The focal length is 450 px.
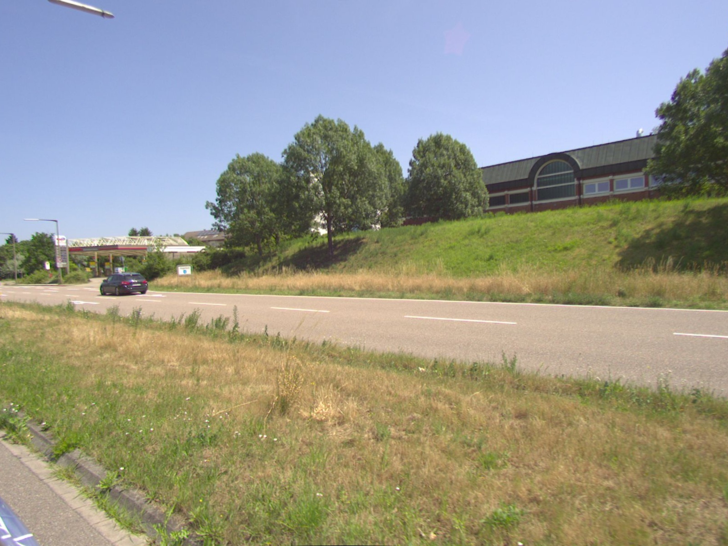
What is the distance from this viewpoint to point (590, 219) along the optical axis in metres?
25.0

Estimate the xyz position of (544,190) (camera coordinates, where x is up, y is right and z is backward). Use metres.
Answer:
(7.37, 16.64, -42.60)

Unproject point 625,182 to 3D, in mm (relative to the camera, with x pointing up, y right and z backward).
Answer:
(8160, 24247, -43135)

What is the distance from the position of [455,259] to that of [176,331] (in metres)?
19.0

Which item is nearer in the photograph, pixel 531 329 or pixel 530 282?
pixel 531 329

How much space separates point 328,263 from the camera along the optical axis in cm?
3530

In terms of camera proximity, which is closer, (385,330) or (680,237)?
(385,330)

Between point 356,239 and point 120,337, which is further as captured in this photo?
point 356,239

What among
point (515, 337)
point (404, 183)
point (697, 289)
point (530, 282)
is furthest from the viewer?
point (404, 183)

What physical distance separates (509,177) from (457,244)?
20.0 meters

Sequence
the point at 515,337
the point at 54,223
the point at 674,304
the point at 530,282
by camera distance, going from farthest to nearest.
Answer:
the point at 54,223 → the point at 530,282 → the point at 674,304 → the point at 515,337

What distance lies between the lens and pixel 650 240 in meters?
21.2

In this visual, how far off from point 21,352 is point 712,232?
2439 cm

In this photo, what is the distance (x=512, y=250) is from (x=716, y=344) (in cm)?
1798

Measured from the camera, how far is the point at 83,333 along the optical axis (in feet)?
31.6

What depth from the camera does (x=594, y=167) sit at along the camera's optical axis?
129 ft

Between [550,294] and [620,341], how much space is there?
728 centimetres

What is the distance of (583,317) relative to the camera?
1061 centimetres

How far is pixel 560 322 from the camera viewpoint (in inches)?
404

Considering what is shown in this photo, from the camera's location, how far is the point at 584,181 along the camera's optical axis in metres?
40.1

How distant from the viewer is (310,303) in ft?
57.9

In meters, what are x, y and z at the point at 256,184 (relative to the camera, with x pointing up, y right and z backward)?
(7.80, -9.71, -40.74)

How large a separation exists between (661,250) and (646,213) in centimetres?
385
